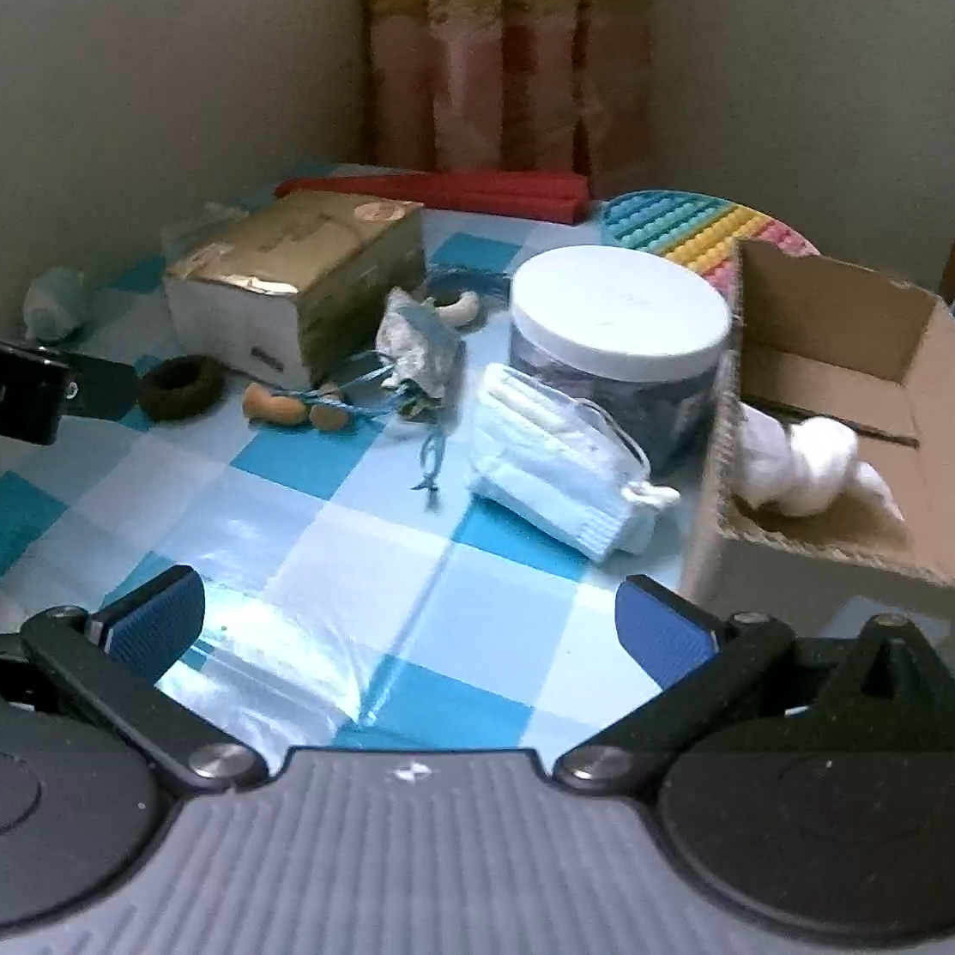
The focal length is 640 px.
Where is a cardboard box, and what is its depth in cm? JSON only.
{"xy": [863, 569], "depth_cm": 14.9}
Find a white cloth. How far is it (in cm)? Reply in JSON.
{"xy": [799, 470], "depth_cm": 21.1}
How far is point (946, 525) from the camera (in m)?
0.212
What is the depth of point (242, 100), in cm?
51.3
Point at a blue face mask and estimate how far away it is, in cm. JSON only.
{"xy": [563, 470], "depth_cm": 23.2}
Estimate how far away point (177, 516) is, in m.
0.260
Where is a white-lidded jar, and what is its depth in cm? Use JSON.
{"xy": [619, 346], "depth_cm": 23.1}
